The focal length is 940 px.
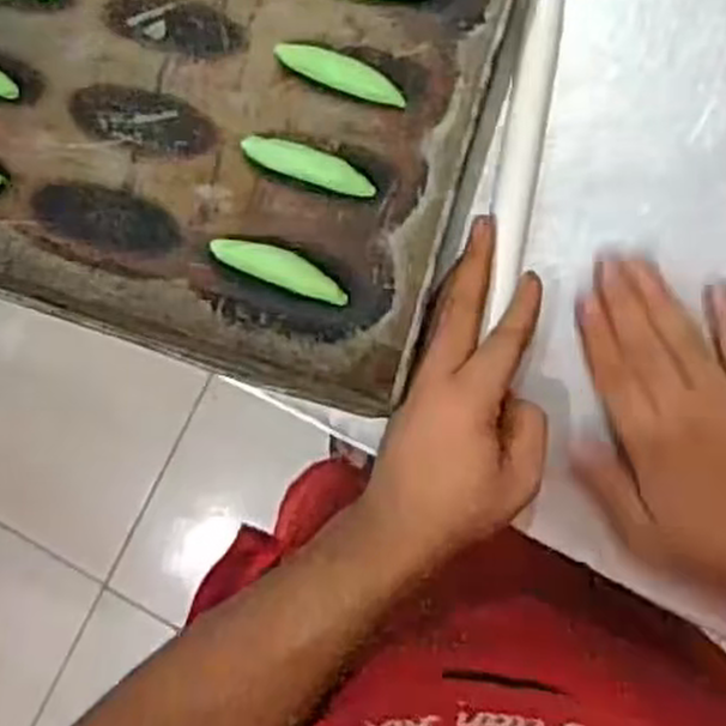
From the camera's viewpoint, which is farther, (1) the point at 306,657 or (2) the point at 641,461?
(2) the point at 641,461

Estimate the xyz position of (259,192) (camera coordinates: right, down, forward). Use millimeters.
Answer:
(-61, -101, 543)

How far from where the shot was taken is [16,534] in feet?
4.759

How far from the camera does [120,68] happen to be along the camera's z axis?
1.792 ft

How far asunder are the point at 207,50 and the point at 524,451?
0.294 meters

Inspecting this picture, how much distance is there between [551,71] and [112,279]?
0.282 meters

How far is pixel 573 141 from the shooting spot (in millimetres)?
531

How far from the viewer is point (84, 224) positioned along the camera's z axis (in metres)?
0.550

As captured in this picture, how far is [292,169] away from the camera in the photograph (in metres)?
0.534

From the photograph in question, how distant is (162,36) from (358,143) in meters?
0.137

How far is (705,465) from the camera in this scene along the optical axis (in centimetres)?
48.8

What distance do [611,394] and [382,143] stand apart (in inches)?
7.42

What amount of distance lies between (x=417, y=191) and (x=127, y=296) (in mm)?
182

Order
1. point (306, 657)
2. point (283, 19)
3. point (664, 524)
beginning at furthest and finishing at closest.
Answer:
point (283, 19) → point (664, 524) → point (306, 657)

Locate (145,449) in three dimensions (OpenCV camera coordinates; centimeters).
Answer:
(-32.8, 12.5, 143.7)

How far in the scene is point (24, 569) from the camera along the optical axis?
146.9cm

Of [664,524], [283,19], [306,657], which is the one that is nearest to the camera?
[306,657]

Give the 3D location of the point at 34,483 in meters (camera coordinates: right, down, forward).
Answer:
(-0.499, 0.176, 1.446)

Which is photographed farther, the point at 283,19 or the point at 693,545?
the point at 283,19

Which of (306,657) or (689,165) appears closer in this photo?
(306,657)

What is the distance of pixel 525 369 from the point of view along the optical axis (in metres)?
0.530

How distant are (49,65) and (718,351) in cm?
41.8

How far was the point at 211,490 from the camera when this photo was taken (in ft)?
4.780
